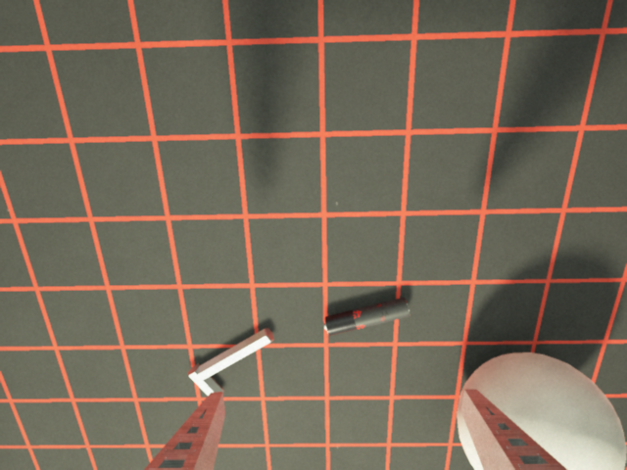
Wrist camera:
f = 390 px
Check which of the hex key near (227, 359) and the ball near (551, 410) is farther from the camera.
Looking at the hex key near (227, 359) and the ball near (551, 410), the one further back is the hex key.

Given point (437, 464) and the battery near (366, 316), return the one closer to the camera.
Of point (437, 464) and the battery near (366, 316), the one in front from the camera's view is the battery near (366, 316).

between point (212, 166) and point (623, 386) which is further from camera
From the camera's viewpoint, the farther of point (212, 166) and point (623, 386) is point (623, 386).

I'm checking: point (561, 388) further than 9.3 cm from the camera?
Yes.

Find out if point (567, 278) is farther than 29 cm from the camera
No.

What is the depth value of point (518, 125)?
The distance between the lens and point (518, 125) is 17.8 cm.

